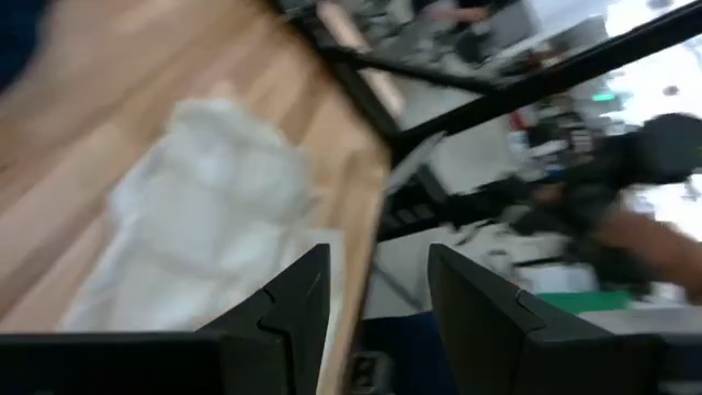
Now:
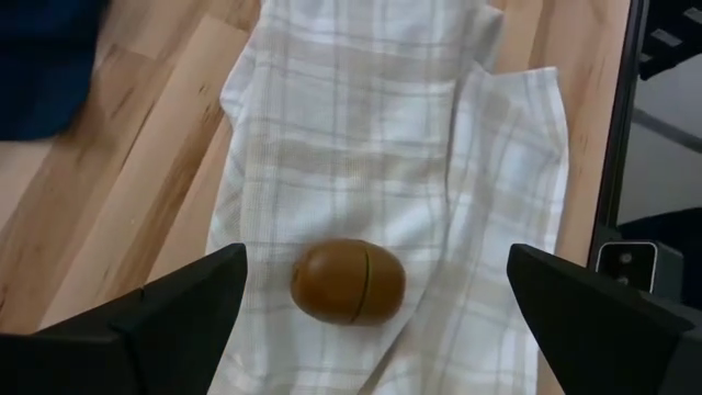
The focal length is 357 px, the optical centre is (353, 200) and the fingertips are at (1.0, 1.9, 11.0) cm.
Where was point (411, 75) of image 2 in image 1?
[262, 216]
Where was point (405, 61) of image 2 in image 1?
[260, 206]
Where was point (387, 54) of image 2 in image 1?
[249, 199]
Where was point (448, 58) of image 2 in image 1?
[285, 210]
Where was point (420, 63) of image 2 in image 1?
[269, 209]
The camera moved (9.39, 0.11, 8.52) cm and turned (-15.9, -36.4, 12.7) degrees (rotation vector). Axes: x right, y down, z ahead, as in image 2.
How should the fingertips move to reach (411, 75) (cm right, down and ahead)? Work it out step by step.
Same point in image 1: (262, 216)
Lens distortion: small
Without the rotation = (262, 216) rotated by (15.9, 36.4, -12.7) degrees = (492, 105)
Parallax in x = 492 - 411 = 81 px
Pixels from centre = 492 - 353 = 139 px
Depth = (focal length · move right - pixels from centre · move ahead) / parallax = (357 · 9.39 - 139 · 8.52) / 81 = (3352.23 - 1184.28) / 81 = 2167.95 / 81 = 26.8 cm
Right of the camera = (x - centre x) · depth / focal length = (411 - 353) · 26.8 / 357 = 4.4 cm
Down from the camera = (y - centre y) · depth / focal length = (75 - 200) · 26.8 / 357 = -9.4 cm
From the fingertips = (right, down, depth) - fingertips = (4.4, -9.4, 26.8) - (1.0, 1.9, 11.0) = (3.4, -11.3, 15.8) cm
Between the fingers? no
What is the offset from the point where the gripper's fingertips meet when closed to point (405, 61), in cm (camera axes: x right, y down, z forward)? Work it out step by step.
Same point in image 1: (260, 206)
Lens distortion: small
Without the rotation = (260, 206) rotated by (15.9, 36.4, -12.7) degrees = (488, 95)
Parallax in x = 488 - 405 = 83 px
Pixels from centre = 488 - 353 = 135 px
Depth = (focal length · move right - pixels from centre · move ahead) / parallax = (357 · 9.39 - 135 · 8.52) / 83 = (3352.23 - 1150.2) / 83 = 2202.03 / 83 = 26.5 cm
Right of the camera = (x - centre x) · depth / focal length = (405 - 353) · 26.5 / 357 = 3.9 cm
Down from the camera = (y - centre y) · depth / focal length = (61 - 200) · 26.5 / 357 = -10.3 cm
From the fingertips = (right, down, depth) - fingertips = (3.9, -10.3, 26.5) - (1.0, 1.9, 11.0) = (2.9, -12.2, 15.5) cm
Between the fingers? no
